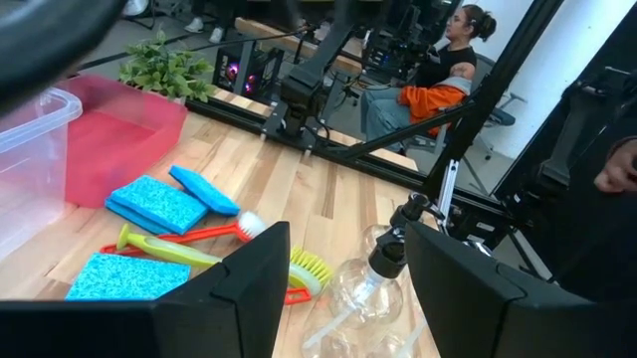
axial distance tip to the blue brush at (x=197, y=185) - 13.6 inches.
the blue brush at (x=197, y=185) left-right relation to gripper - Left.
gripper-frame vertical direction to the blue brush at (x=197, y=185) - Down.
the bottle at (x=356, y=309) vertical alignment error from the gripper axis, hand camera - Down 6.1 inches.
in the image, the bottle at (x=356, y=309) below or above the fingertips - Below.
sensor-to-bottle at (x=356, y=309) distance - 11.6 inches.
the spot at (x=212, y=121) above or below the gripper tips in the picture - Above.
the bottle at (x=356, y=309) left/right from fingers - Right 0.9 inches.
